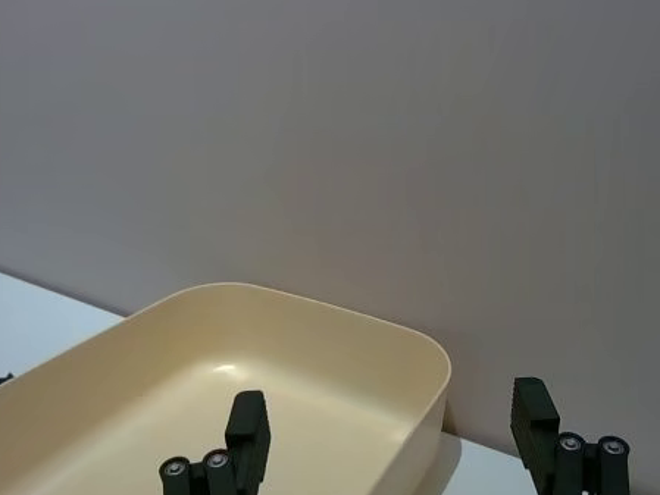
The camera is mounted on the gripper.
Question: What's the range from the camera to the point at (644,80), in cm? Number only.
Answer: 29.7

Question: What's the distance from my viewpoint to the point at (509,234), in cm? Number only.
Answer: 36.2

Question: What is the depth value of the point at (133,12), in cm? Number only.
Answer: 45.9

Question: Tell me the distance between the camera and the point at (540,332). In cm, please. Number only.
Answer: 37.2

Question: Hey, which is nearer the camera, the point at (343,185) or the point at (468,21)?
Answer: point at (468,21)

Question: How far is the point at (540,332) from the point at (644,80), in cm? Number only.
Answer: 16.7

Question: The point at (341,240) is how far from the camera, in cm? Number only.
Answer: 43.1

